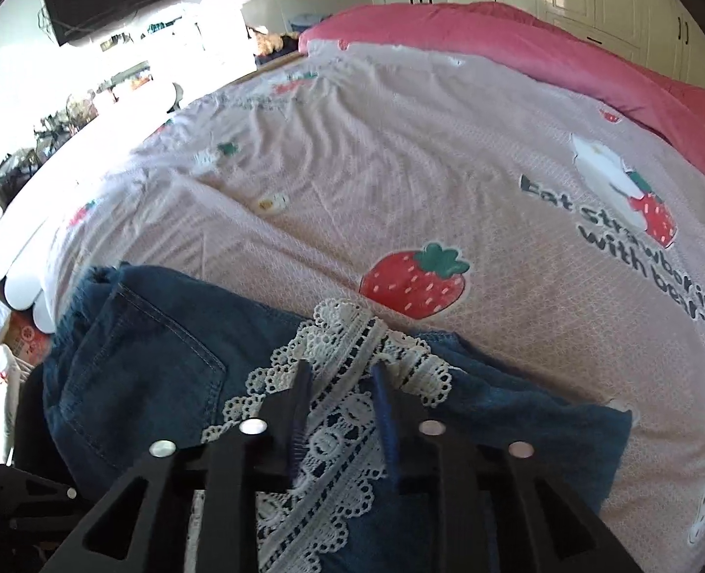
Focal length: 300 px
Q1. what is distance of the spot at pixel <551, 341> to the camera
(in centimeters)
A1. roughly 14.2 centimeters

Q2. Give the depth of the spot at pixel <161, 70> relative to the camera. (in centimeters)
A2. roughly 90.6 centimeters

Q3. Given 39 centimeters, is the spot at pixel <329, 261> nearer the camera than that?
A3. yes

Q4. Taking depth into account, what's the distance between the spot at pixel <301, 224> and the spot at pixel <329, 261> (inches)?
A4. roughly 1.9 inches

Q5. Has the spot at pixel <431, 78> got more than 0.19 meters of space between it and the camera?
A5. yes

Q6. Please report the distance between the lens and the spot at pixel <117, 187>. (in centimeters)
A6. roughly 33.9 centimeters

